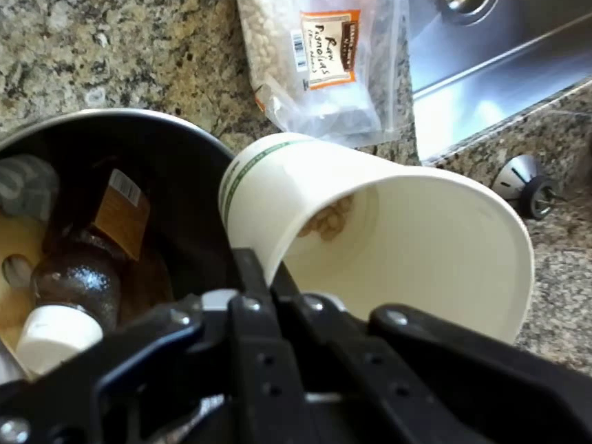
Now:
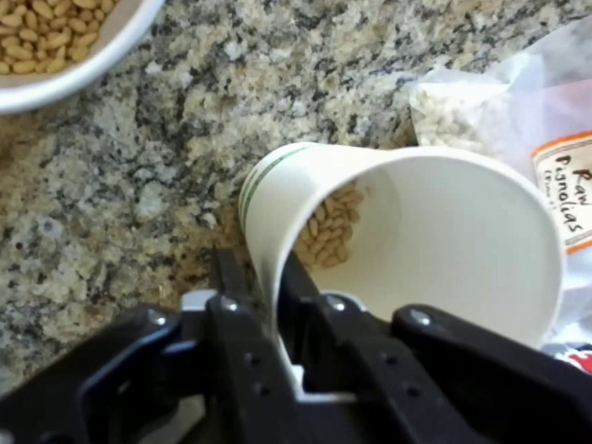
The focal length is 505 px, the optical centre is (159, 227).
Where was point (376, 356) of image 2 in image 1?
on the gripper
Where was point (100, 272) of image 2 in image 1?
[17, 70]
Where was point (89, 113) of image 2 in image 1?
out of view
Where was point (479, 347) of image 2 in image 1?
on the gripper
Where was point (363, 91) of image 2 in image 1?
out of view
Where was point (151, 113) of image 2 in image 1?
out of view
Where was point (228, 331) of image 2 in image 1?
on the gripper
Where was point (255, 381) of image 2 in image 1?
on the gripper
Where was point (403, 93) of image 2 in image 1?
out of view
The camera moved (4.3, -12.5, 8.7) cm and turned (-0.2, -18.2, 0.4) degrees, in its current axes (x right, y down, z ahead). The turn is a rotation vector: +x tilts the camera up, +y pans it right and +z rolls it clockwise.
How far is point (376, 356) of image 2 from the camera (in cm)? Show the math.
In image 1: it moves with the camera, so can't triangulate
Depth by eye ≈ 9.9 cm
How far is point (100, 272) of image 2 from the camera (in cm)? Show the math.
In image 1: (17, 70)
Lens distortion: small
Corrected for the turn = (17, 70) rotated by (0.2, 18.2, -0.4) degrees = (180, 74)
Shift in y = 74 - 272 = -198 px
Pixels from centre = 74 - 227 = -153 px
Depth = (focal length · move down - pixels from centre · move ahead) / shift = (505 · (-12.5) - (-153) · 8.7) / (-198) = (-6312.5 - (-1331.1)) / (-198) = -4981.4 / (-198) = 25.2 cm
